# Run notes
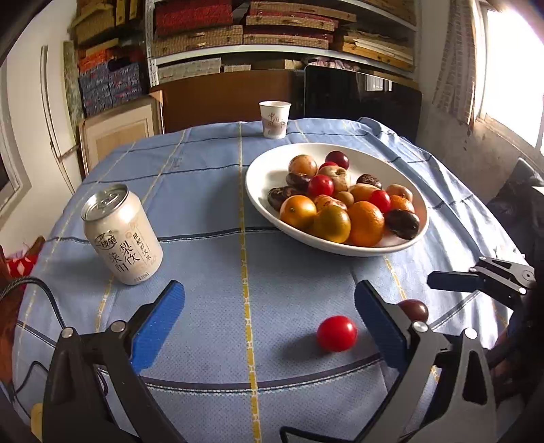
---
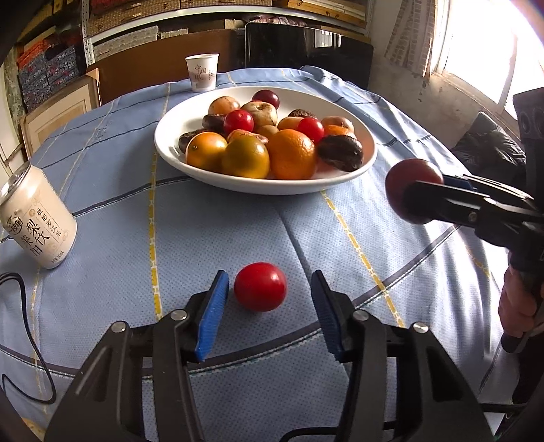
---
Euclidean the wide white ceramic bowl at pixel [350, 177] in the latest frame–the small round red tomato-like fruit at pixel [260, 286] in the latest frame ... 0.109 meters.
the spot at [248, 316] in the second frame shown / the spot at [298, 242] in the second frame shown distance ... 0.067 meters.
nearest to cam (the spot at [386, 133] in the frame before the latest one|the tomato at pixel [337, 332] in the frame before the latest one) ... The tomato at pixel [337, 332] in the frame before the latest one.
